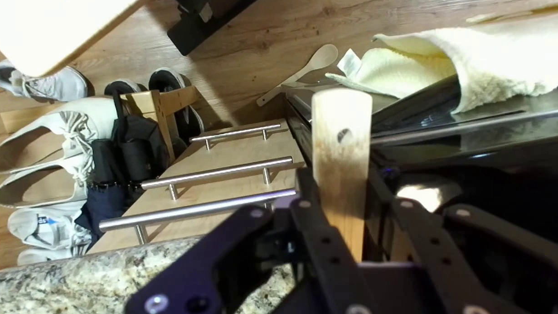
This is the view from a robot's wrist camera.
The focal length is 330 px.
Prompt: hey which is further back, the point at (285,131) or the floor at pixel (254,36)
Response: The floor at pixel (254,36).

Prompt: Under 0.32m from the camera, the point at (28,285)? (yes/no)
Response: Yes.

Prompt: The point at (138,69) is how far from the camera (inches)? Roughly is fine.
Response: 39in.

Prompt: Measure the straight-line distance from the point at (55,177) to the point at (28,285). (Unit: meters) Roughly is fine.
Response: 0.41m.

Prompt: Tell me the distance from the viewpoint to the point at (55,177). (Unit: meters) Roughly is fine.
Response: 0.59m.

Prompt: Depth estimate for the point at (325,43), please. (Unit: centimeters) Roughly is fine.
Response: 101cm.

